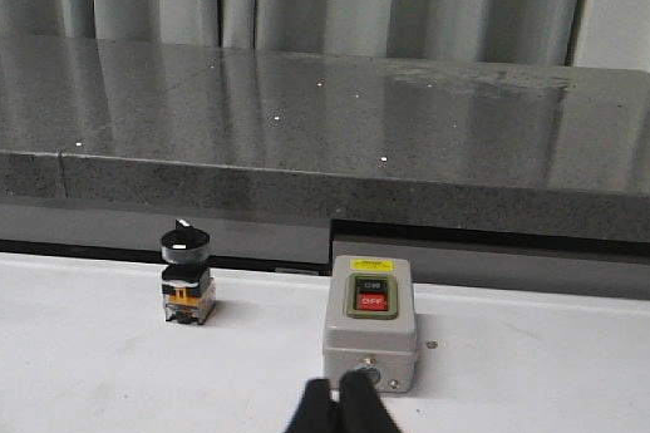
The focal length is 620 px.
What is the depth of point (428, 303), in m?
0.504
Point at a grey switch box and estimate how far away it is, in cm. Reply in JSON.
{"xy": [370, 325], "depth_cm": 38.1}
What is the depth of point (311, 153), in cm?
54.1
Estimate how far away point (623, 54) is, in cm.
102.5
